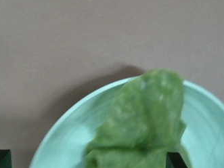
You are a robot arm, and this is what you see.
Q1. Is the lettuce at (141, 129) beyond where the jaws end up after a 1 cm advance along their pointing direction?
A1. yep

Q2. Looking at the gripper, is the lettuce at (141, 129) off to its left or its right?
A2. Confirmed: right.

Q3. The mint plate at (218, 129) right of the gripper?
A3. yep

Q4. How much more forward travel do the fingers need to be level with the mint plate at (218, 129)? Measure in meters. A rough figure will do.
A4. I'd say 0.06 m.

